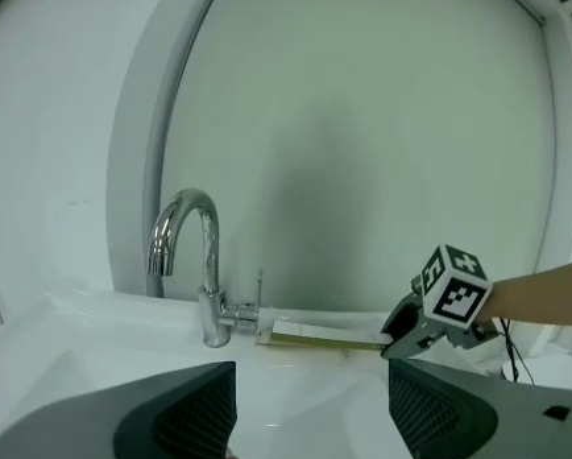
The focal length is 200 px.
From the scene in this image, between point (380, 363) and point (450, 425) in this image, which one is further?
point (380, 363)

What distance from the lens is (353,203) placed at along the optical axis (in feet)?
1.581

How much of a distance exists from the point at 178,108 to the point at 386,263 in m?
0.690

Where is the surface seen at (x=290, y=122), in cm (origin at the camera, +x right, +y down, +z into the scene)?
(0.5, -25.9, 46.5)

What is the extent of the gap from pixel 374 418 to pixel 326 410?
8.3cm

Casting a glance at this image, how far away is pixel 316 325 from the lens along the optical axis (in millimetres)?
365

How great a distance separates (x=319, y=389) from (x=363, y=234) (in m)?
0.376

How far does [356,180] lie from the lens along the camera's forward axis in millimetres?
475

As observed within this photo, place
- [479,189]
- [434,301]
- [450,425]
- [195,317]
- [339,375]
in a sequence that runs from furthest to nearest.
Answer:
1. [479,189]
2. [195,317]
3. [339,375]
4. [434,301]
5. [450,425]

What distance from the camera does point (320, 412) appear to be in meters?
0.221

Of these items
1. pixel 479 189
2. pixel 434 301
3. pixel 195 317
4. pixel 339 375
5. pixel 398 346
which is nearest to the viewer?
pixel 434 301

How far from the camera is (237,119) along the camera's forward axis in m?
0.469

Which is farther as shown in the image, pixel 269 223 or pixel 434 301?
pixel 269 223

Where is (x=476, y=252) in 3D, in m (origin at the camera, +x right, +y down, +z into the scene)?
(0.630, 0.052, 0.480)

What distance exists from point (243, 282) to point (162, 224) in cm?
37.6

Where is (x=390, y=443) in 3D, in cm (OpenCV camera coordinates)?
(14.4, 31.4, 16.2)

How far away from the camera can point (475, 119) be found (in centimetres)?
42.8

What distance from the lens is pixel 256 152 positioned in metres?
0.477

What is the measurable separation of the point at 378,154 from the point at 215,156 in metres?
0.401

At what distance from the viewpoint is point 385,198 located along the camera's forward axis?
0.477 m

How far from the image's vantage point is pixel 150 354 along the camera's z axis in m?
0.281

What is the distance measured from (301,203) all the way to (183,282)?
0.383m

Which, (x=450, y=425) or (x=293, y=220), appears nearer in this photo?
(x=450, y=425)
